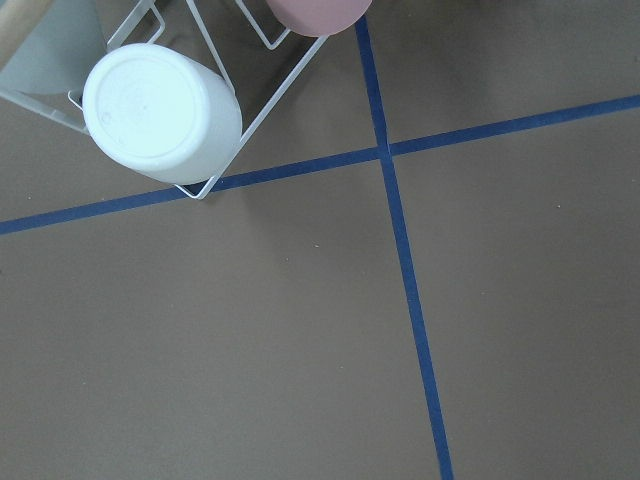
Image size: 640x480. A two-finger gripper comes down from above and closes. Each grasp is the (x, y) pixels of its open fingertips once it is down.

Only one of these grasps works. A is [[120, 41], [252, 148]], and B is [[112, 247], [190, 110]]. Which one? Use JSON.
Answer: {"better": "A", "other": "finger_hits_object"}

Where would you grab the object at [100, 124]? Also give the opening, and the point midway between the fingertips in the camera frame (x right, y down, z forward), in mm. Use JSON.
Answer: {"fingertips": [[125, 186], [210, 50]], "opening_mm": 82, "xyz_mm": [-78, -63, 238]}

